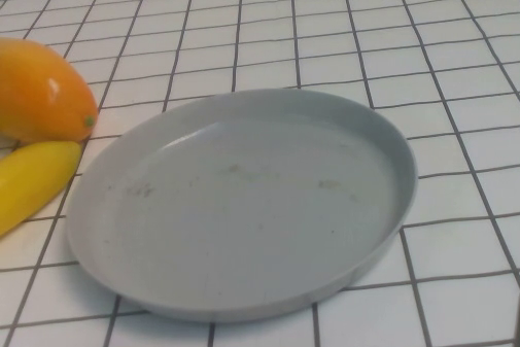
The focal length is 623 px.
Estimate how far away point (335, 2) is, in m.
0.549
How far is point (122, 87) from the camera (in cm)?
47.1
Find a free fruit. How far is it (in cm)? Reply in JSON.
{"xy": [41, 87], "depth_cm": 38.4}
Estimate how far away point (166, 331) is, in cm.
29.7
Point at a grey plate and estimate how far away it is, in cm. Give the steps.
Pixel: (242, 201)
Edges: (67, 237), (418, 175)
Size in the image = √((418 − 67)² + (237 − 175)²) = 356 px
True size ≈ 19.0 cm
Distance from the camera = focal length × true size ÷ size in the image = 623 × 19.0 ÷ 356 = 33.2 cm
